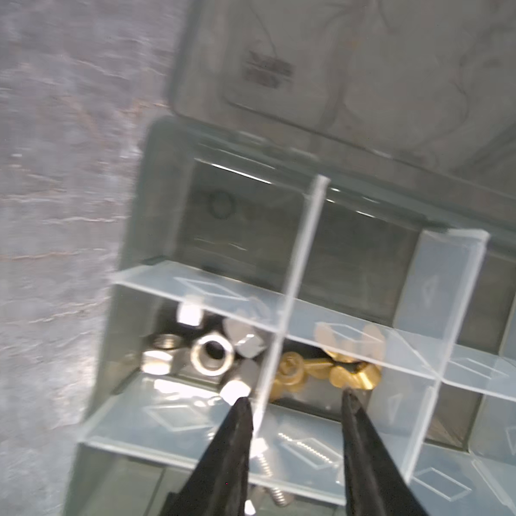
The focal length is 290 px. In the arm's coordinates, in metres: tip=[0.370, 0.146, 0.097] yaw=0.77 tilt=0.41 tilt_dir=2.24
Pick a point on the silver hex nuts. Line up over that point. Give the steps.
Silver hex nuts: pixel (210, 353)
Spot straight below the gripper: (291, 330)
Gap right in the picture: about -0.049 m
Gap up in the picture: about -0.011 m
Picture right, in the arm's axes = (cos(yaw), sin(yaw)) = (cos(0.77), sin(0.77)) = (0.718, 0.696)
Picture up, in the arm's axes = (-sin(yaw), cos(yaw)) = (-0.696, 0.718)
Move = gap right * picture right + gap up * picture up = -0.049 * (0.718, 0.696) + (-0.011) * (-0.696, 0.718) = (-0.028, -0.042) m
New position = tip + move = (0.370, 0.146) + (-0.028, -0.042) = (0.342, 0.104) m
Distance to move = sqrt((-0.028)^2 + (-0.042)^2) = 0.050 m
Lined up already (within 0.02 m)? 0.050 >= 0.02, so no
